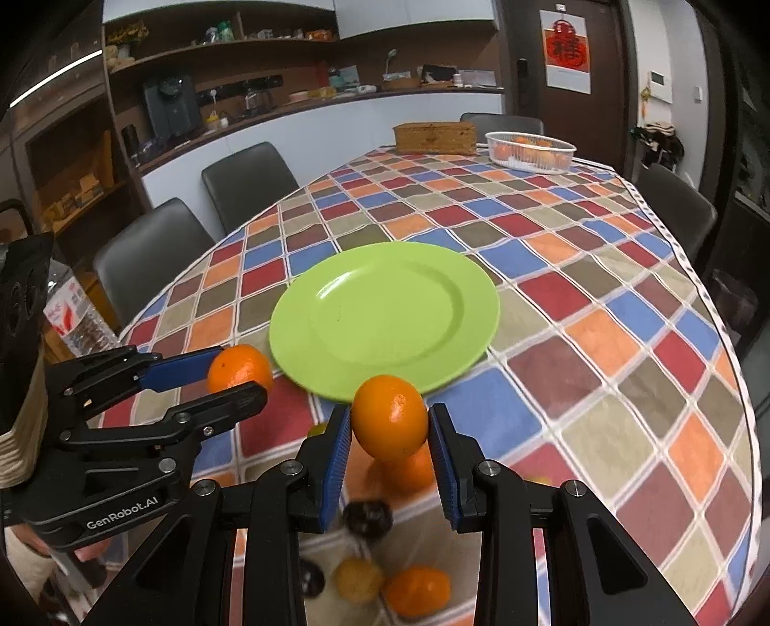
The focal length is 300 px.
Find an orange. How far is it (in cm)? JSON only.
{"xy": [389, 416], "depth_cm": 11.0}
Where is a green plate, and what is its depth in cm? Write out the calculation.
Location: (410, 311)
Opposite edges: (269, 333), (499, 307)
Size in pixels = sqrt((499 - 269)**2 + (333 - 307)**2) = 231 px
Physical size ~ 21.4 cm
Distance = focal length * physical size / size in pixels = 300 * 21.4 / 231 = 27.8 cm
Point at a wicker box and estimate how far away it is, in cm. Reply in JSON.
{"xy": [415, 137], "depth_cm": 78.3}
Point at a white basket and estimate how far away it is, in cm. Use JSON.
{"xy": [530, 157], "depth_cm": 58.8}
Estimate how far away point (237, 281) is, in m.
0.392
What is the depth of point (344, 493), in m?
0.175
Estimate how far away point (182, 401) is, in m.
0.245
